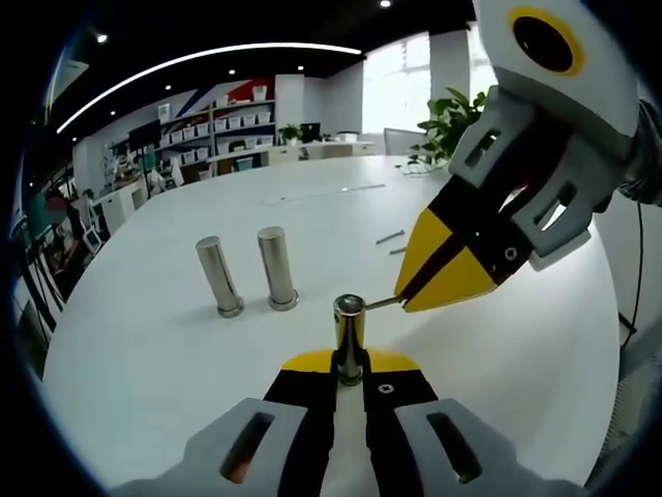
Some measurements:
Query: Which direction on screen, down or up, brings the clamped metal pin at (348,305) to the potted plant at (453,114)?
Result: Up
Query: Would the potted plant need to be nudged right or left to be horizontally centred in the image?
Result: Left
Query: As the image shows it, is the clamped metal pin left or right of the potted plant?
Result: Left
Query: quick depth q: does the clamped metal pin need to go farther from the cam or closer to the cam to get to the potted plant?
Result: Farther
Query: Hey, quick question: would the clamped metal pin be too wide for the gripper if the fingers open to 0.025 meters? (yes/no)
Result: No
